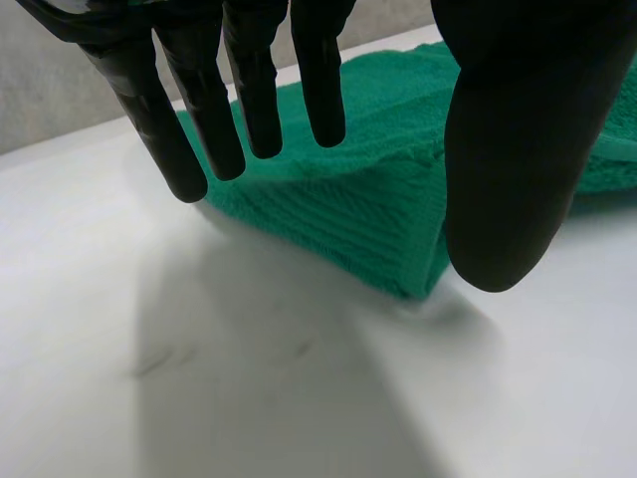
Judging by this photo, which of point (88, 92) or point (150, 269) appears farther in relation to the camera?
point (88, 92)

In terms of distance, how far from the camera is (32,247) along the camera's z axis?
0.735ft

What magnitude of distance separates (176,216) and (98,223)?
0.170 ft

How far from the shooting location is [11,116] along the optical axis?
0.557 metres

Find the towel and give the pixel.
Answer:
(338,213)

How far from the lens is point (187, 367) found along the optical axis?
0.137 metres

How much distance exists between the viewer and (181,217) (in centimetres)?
22.7

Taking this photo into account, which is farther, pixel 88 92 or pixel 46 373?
pixel 88 92

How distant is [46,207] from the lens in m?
0.268

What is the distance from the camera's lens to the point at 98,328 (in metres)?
0.159

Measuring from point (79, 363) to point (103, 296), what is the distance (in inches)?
1.48

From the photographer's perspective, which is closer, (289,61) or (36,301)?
(36,301)

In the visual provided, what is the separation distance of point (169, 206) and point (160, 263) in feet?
0.205

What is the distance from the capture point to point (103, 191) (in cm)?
27.5

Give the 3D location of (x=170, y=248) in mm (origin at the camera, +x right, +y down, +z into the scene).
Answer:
(-76, 3, 200)

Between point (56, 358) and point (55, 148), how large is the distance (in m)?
0.479

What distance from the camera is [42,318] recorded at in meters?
0.171

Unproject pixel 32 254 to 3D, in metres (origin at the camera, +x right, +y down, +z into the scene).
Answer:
(-0.161, 0.007, 0.218)
